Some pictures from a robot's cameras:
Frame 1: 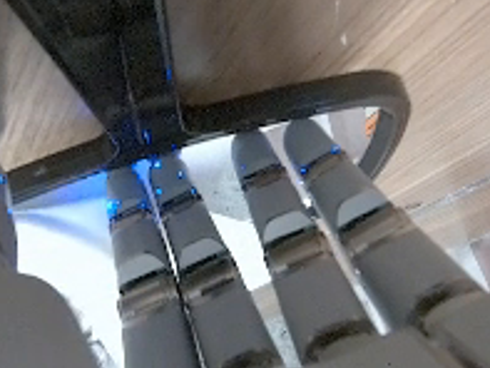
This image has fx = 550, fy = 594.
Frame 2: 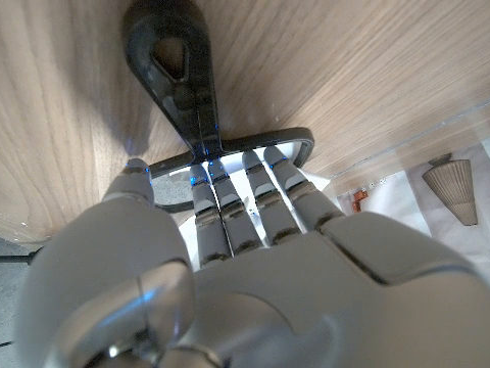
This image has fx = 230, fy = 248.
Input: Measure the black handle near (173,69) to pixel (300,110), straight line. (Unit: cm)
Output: 10 centimetres.
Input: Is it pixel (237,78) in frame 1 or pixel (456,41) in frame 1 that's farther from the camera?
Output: Pixel (456,41) in frame 1.
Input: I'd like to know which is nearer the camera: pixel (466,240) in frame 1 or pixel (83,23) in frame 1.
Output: Pixel (83,23) in frame 1.
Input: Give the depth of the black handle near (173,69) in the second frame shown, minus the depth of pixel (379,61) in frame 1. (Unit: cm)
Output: -9 centimetres.
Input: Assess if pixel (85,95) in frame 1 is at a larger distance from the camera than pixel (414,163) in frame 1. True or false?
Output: False.
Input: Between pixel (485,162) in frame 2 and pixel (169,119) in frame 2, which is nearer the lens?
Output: Pixel (169,119) in frame 2.
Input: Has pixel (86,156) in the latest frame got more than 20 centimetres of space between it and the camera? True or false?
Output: False.
